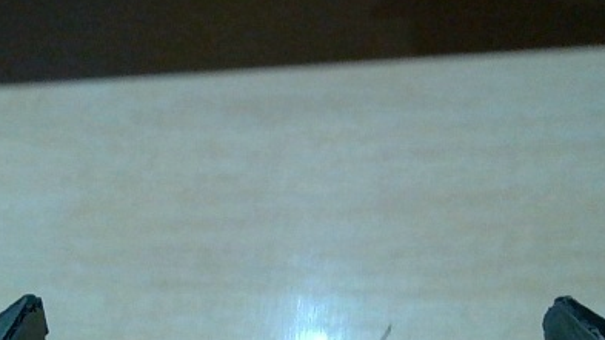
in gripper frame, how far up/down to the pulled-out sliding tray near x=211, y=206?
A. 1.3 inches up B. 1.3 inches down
B
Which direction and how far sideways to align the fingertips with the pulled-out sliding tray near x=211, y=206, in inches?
0.7 inches left
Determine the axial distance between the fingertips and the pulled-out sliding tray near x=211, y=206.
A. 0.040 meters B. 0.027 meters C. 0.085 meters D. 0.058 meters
C
